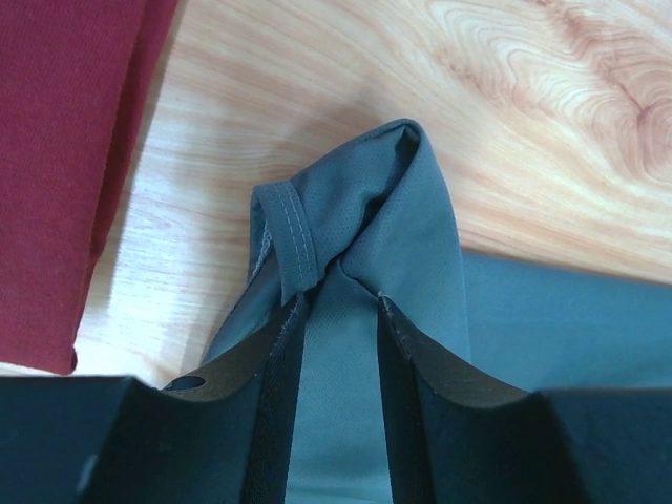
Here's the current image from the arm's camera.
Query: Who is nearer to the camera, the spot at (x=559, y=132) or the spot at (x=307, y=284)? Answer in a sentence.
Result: The spot at (x=307, y=284) sits closer.
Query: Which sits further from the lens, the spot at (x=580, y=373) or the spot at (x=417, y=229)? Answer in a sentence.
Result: My answer is the spot at (x=580, y=373).
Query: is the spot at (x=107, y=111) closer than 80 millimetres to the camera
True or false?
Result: False.
